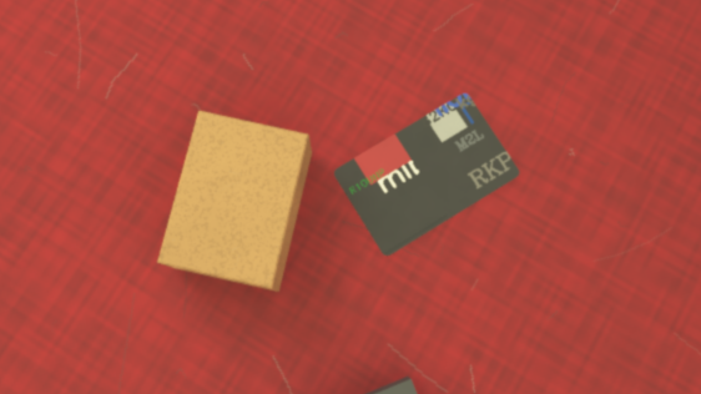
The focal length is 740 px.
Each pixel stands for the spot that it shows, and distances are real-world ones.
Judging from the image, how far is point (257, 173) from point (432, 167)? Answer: 3.9 inches
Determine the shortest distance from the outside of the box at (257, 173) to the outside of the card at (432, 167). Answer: 0.6 inches
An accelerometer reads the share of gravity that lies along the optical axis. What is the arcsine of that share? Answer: 81°
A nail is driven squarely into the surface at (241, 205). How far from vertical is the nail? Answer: 0°
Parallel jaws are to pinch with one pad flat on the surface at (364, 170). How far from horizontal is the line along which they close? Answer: 90°
